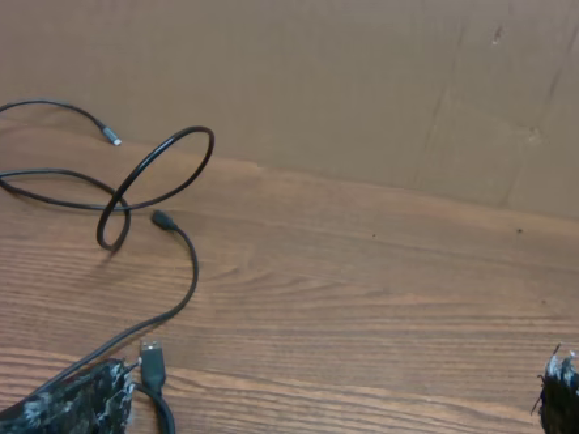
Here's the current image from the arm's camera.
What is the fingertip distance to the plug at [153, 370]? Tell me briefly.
9.0 in, roughly.
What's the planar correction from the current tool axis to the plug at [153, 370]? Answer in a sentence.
It's 4.9 in to the left and 5.1 in down.
